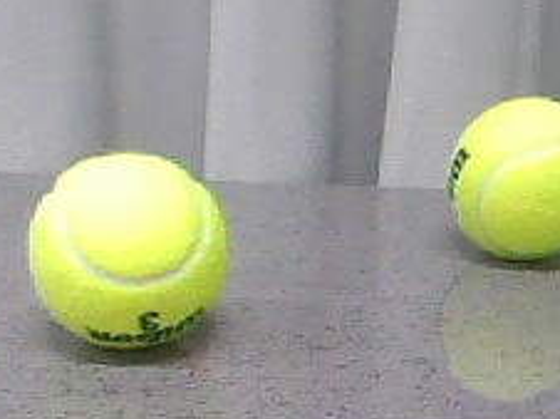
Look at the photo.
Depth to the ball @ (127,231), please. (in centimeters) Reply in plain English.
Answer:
The ball @ (127,231) sits about 39 cm away.
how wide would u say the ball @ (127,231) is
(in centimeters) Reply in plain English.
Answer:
Roughly 6 cm.
